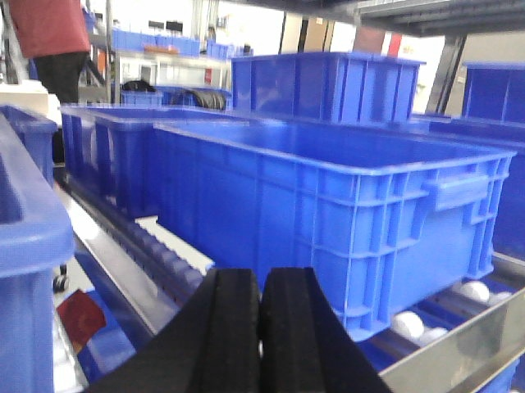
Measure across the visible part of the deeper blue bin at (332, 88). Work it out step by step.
Real size: about 49.3 cm
Opposite edges: (233, 88), (415, 88)
Apparent size = 415 - 233 = 182 px
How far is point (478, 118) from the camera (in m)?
1.08
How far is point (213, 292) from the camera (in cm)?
10.1
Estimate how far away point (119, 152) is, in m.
0.67
